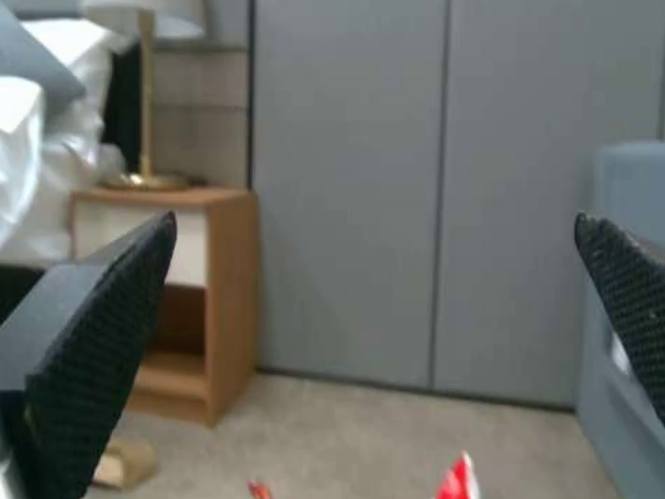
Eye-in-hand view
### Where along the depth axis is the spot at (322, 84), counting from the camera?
1.35 m

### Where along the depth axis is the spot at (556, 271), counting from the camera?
1.29 m

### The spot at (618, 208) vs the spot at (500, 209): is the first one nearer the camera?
yes

